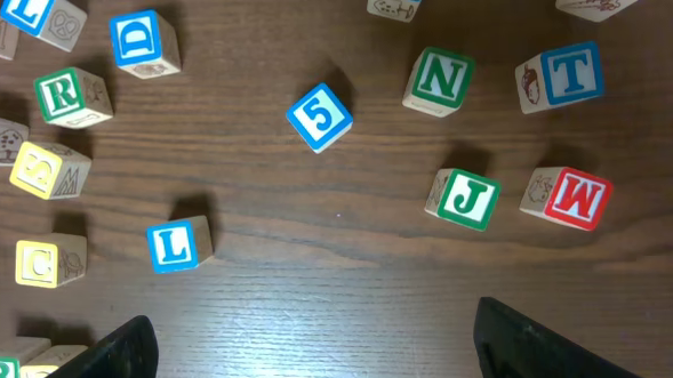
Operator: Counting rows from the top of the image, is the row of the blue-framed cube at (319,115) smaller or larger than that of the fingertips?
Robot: Smaller.
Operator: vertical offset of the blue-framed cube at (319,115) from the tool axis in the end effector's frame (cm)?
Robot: up: 2.7
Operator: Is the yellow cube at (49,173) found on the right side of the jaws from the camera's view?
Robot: No.
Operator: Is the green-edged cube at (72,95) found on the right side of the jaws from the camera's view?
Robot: No.
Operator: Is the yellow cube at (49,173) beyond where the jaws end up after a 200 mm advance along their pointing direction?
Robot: No.
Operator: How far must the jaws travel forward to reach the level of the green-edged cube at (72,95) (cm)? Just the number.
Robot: 16.7
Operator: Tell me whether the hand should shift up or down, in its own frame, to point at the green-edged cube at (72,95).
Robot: up
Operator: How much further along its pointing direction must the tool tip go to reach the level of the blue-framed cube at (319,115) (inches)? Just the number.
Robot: 5.9
